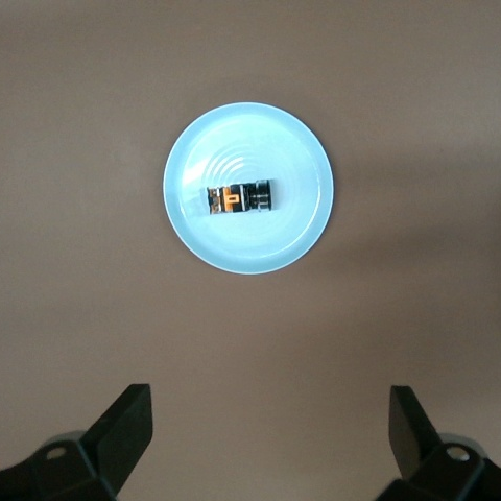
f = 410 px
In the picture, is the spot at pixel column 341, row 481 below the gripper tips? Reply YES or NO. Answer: YES
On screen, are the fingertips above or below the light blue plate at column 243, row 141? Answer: Below
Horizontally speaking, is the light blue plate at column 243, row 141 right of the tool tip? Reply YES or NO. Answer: NO
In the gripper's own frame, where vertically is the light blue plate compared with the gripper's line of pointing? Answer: Up by 16.1 cm
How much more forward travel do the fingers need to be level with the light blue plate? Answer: 29.2 cm
